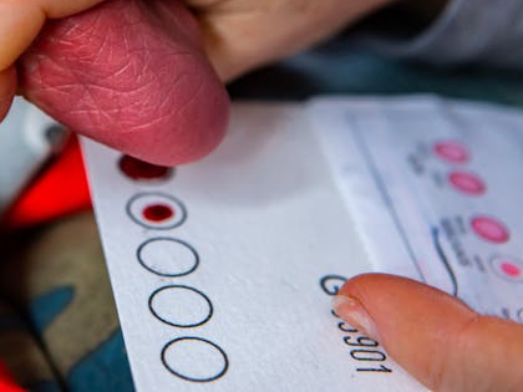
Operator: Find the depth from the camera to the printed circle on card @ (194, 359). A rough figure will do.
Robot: I'd estimate 0.27 meters.
